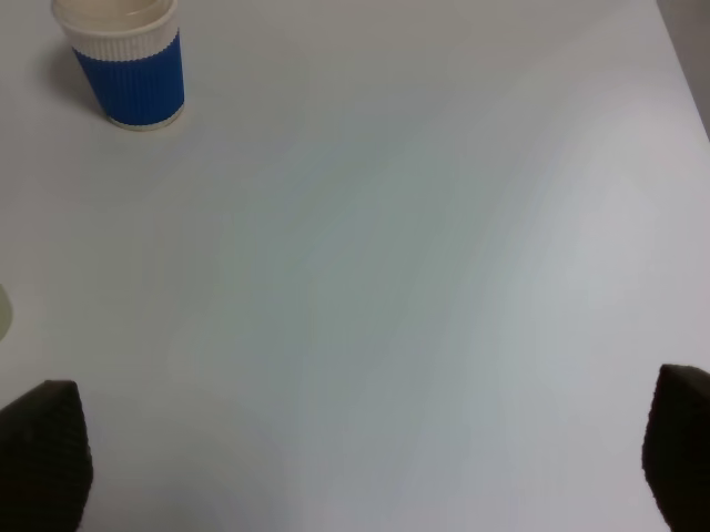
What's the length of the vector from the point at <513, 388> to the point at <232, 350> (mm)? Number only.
162
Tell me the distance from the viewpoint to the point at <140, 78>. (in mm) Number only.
431
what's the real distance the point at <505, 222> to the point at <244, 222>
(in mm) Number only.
177
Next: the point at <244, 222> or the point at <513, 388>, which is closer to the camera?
point at <513, 388>
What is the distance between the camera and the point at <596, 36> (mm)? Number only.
599
